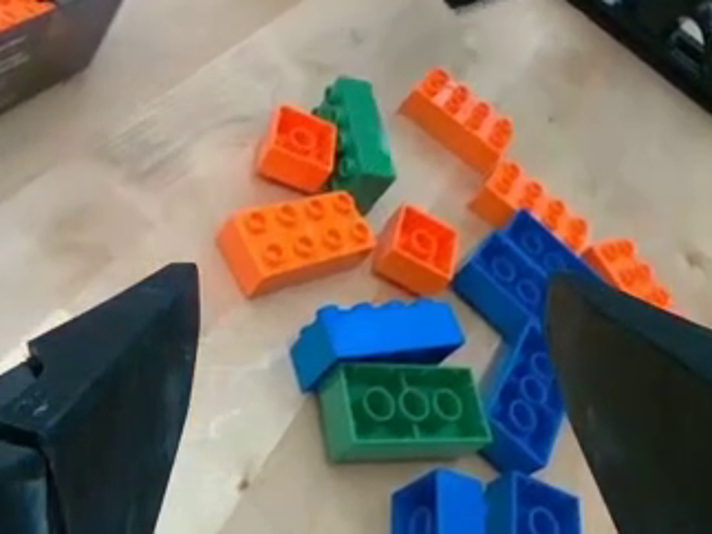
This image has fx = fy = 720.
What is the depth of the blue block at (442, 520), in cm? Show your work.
Physical span ≈ 3.3 cm
Edges: (393, 520), (483, 520)
Span in pixels = 483 - 393 = 90 px
Depth = focal length · physical span / span in pixels = 720 · 3.3 / 90 = 26.4 cm
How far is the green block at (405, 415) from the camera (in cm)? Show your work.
Physical span ≈ 3.6 cm
Edges: (403, 365), (407, 457)
Span in pixels = √((407 - 403)² + (457 - 365)²) = 92 px
Depth = focal length · physical span / span in pixels = 720 · 3.6 / 92 = 28.2 cm
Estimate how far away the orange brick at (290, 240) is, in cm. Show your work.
Physical span ≈ 6.6 cm
Edges: (224, 260), (362, 220)
Span in pixels = √((362 - 224)² + (260 - 220)²) = 144 px
Depth = focal length · physical span / span in pixels = 720 · 6.6 / 144 = 33.0 cm
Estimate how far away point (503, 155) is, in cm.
45.1
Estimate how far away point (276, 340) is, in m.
0.297
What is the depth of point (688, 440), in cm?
7.2
